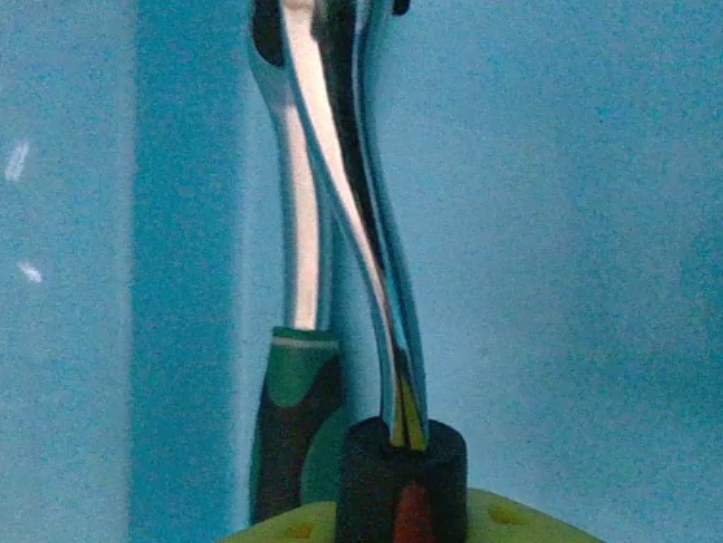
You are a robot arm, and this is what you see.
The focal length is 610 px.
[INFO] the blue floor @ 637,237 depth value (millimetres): 111
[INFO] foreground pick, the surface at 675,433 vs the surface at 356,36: surface at 356,36
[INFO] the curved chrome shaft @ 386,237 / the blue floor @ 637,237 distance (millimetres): 65
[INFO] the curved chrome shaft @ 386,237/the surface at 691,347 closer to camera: curved chrome shaft @ 386,237
